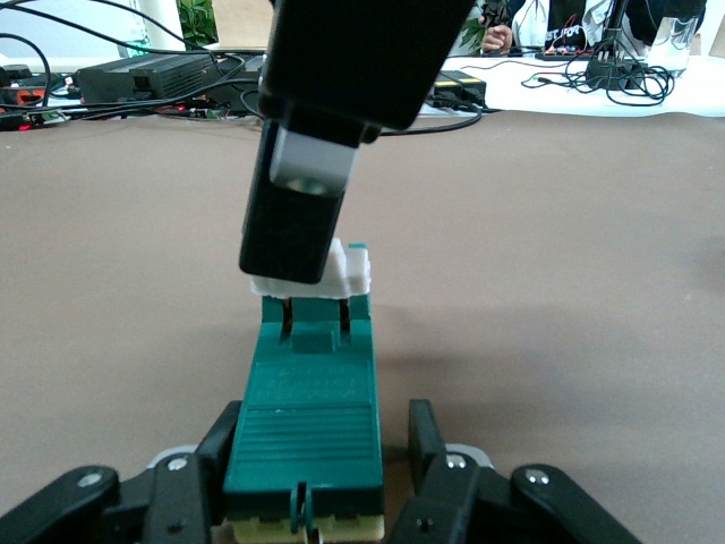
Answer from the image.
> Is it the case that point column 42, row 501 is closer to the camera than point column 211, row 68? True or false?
true
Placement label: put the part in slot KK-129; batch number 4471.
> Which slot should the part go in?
Slot KK-129
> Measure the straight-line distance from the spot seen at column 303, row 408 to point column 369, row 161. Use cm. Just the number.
32.7
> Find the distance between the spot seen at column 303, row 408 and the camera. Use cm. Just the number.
13.7
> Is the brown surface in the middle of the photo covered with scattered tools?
No, the brown surface is mostly bare.
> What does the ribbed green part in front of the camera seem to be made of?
It seems to be made of moulded plastic.
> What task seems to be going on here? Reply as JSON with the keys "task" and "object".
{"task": "holding or handling a part with a gripper", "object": "green ribbed part with a white piece at its far end"}
